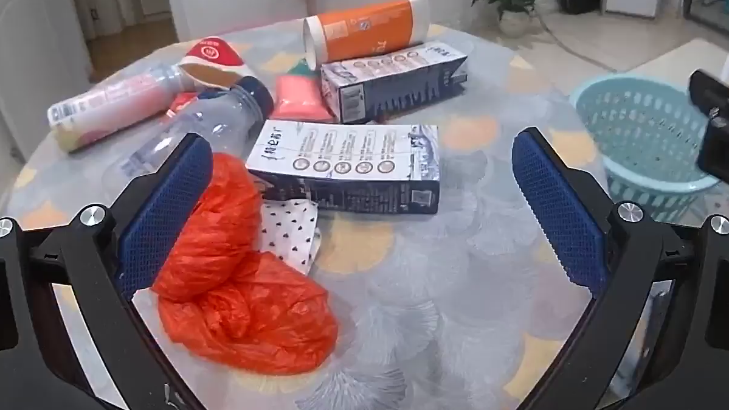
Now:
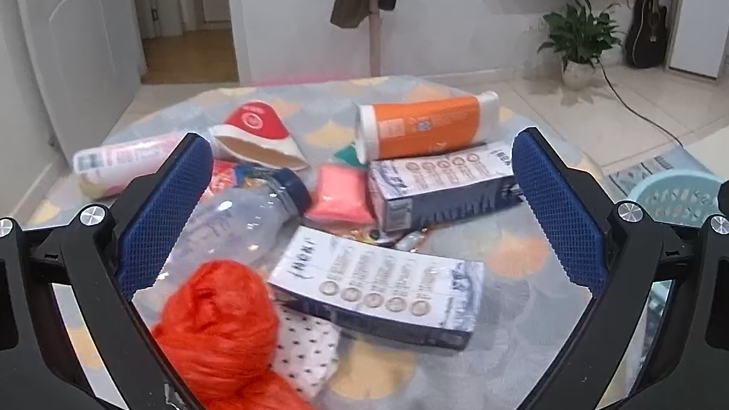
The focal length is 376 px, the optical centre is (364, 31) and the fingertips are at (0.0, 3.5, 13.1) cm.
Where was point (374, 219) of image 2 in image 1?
[332, 116]
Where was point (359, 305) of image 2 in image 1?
[330, 172]
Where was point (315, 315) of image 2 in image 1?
[291, 197]
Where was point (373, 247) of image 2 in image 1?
[334, 125]
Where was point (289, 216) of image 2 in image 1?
[254, 121]
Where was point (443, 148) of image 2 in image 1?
[384, 48]
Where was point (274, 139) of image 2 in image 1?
[231, 65]
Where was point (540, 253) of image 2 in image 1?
[491, 130]
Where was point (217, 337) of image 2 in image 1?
[204, 213]
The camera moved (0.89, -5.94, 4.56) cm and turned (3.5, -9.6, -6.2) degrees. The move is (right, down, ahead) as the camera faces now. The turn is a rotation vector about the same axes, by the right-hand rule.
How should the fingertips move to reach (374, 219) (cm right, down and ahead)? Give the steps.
Match in image 1: (332, 116)
Lens distortion: too large to triangulate
Estimated depth ≈ 27.6 cm
Right of the camera ≈ 0.8 cm
Down from the camera ≈ 15.2 cm
From the fingertips = (right, down, depth) − fingertips = (0.8, 15.2, 27.6) − (0.0, 3.5, 13.1) = (0.8, 11.7, 14.5) cm
Between the fingers? no
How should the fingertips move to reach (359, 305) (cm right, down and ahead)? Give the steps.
Match in image 1: (330, 172)
Lens distortion: too large to triangulate
Estimated depth ≈ 18.3 cm
Right of the camera ≈ -0.3 cm
Down from the camera ≈ 16.6 cm
From the fingertips = (right, down, depth) − fingertips = (-0.3, 16.6, 18.3) − (0.0, 3.5, 13.1) = (-0.3, 13.1, 5.2) cm
Between the fingers? no
